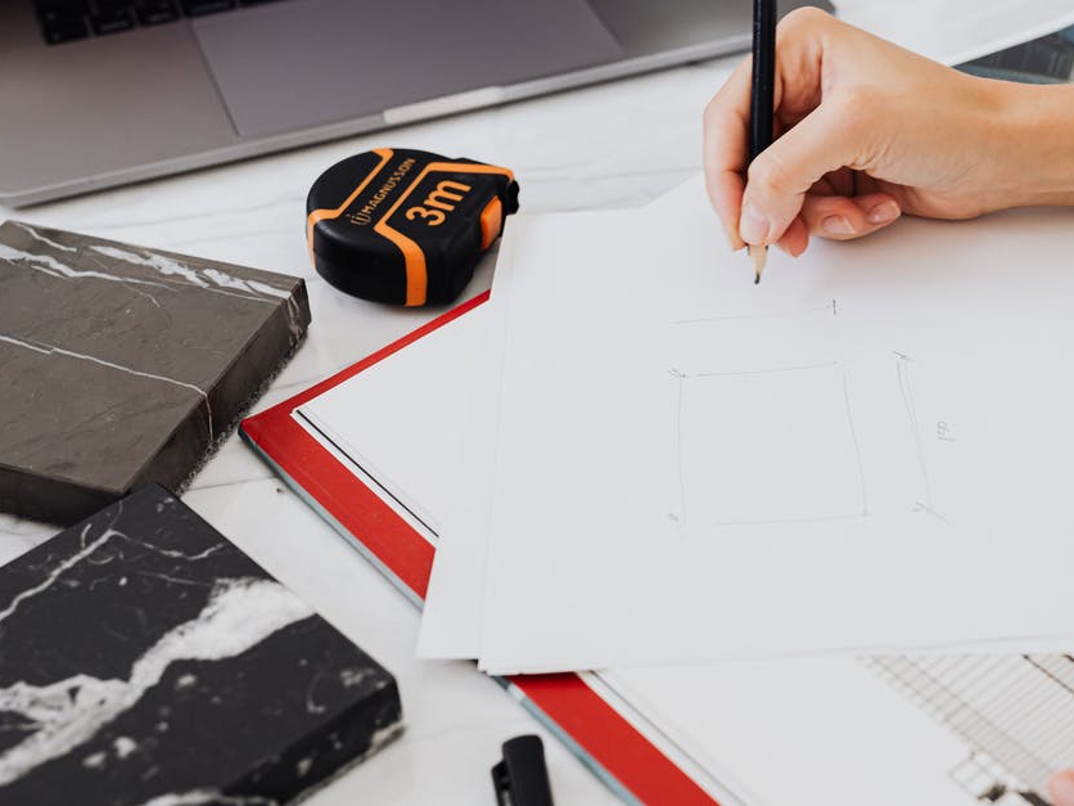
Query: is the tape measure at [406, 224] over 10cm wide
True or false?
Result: false
